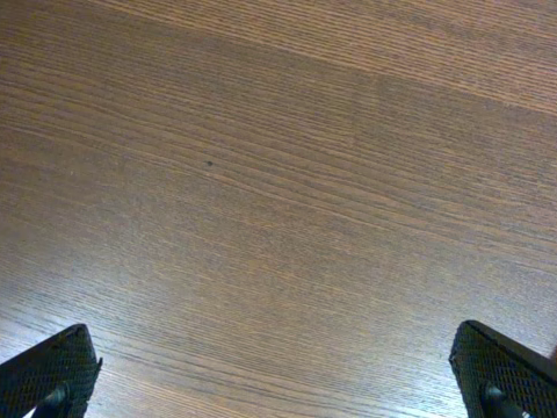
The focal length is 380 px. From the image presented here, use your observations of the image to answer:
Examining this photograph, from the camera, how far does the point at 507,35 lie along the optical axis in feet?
0.814

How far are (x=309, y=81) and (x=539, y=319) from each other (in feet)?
0.774

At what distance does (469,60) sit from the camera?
0.253 metres

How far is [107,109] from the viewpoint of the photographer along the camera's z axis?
0.287 meters

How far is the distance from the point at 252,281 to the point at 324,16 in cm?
19.8

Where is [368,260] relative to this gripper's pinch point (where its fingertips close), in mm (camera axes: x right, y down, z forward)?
(67, 4, 181)

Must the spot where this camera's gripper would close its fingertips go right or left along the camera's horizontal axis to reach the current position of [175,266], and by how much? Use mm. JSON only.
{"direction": "left", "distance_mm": 79}

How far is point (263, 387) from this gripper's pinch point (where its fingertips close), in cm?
22.9

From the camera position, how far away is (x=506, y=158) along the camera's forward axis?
0.257m

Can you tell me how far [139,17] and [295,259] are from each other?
21.2 centimetres

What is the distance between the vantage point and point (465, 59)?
25.3cm

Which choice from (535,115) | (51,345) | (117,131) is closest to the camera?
(51,345)

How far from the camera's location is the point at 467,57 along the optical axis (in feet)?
0.829

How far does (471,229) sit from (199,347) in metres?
0.225

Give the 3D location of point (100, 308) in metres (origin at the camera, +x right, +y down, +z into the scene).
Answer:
(-0.145, 0.081, 0.306)

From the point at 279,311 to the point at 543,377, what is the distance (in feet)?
0.766

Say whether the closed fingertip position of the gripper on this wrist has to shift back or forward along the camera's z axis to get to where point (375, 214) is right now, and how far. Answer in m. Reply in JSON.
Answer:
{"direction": "forward", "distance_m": 0.177}

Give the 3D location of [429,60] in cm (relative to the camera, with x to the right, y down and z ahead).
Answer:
(10.3, -10.1, 25.6)

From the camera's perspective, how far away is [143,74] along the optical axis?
0.281m

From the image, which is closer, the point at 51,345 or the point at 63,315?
the point at 51,345

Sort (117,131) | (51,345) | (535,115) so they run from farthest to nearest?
(117,131)
(535,115)
(51,345)

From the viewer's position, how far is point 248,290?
0.949ft

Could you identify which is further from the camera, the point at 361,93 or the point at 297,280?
the point at 297,280

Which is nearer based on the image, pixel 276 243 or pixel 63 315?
pixel 276 243

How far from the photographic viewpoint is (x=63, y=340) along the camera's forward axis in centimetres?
8.2

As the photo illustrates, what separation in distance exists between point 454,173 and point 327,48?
4.89 inches

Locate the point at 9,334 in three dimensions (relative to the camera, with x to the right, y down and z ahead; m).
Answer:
(-0.230, 0.108, 0.318)
